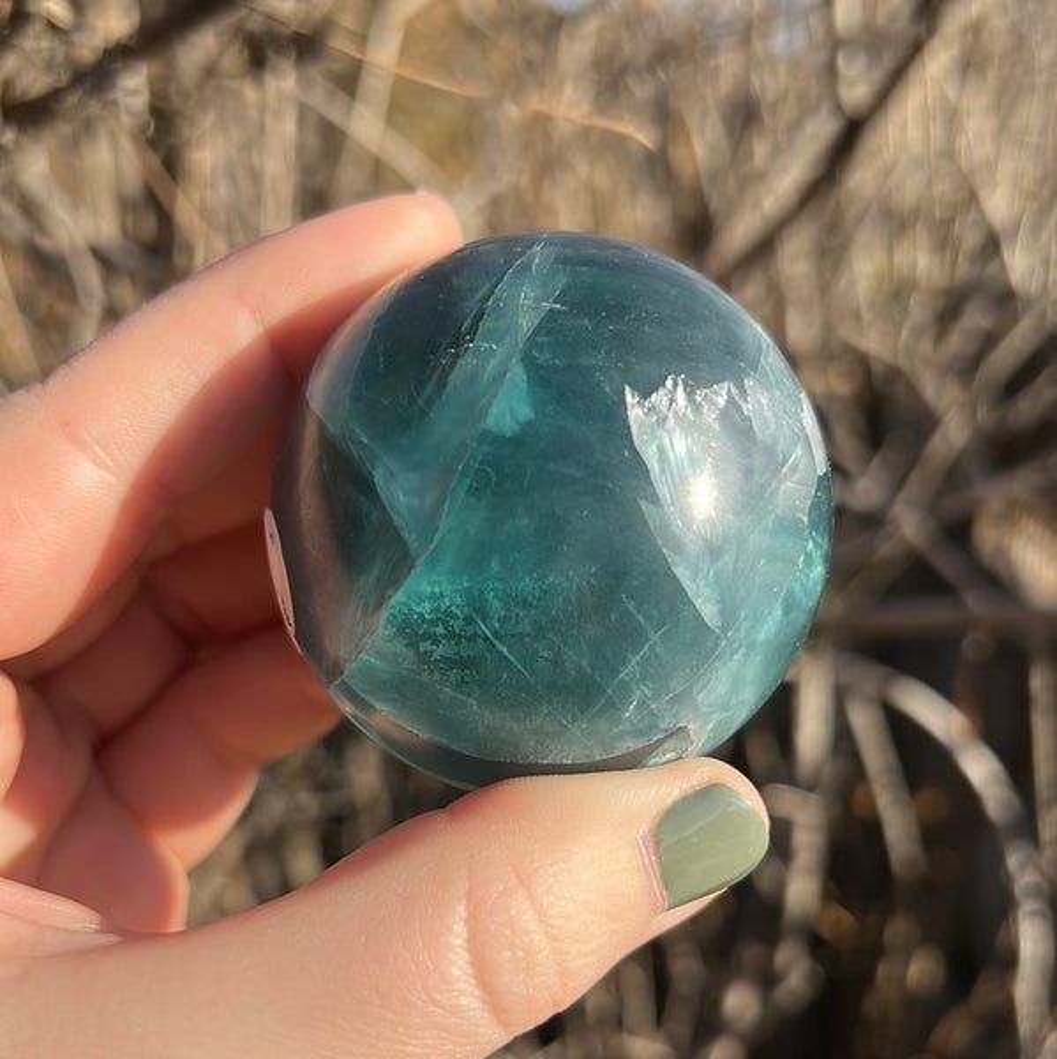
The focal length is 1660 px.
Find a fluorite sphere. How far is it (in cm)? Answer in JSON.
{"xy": [553, 514], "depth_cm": 15.6}
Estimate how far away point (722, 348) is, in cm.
16.6
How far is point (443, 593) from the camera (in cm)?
15.8
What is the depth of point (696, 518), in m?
0.160
